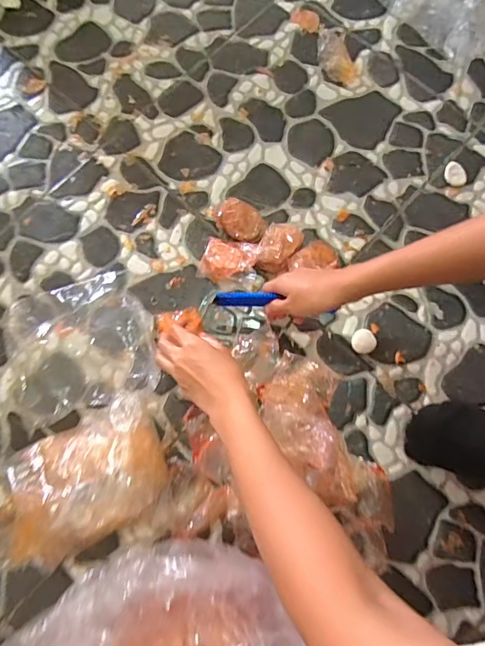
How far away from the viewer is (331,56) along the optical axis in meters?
0.64

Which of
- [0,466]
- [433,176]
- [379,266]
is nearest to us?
[379,266]

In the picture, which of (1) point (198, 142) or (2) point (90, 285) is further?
(1) point (198, 142)

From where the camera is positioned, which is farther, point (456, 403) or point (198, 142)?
point (198, 142)

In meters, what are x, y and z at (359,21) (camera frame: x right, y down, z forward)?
(0.186, -0.481, 0.669)

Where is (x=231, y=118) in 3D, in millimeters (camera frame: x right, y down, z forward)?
(-17, -313, 642)

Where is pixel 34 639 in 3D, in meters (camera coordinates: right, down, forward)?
(-0.159, 0.242, 0.320)

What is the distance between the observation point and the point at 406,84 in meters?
0.65

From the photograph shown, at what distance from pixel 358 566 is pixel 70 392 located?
0.43 m

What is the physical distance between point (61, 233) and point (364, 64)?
0.53 m

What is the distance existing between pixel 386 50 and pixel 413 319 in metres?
0.43

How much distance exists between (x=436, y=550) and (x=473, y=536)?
0.05m

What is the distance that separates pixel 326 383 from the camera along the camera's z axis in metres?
0.55

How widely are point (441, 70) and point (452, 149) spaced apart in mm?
135

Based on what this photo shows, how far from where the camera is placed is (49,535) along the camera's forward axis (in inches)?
16.96

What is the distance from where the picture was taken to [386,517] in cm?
49.4

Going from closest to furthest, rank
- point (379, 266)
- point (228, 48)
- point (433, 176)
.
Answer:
point (379, 266)
point (433, 176)
point (228, 48)

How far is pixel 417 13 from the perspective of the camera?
65.3 centimetres

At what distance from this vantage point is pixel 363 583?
0.24 metres

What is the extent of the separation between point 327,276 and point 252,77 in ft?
1.37

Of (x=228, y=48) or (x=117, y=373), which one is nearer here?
(x=117, y=373)

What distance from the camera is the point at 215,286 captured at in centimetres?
59.4

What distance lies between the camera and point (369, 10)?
668 mm
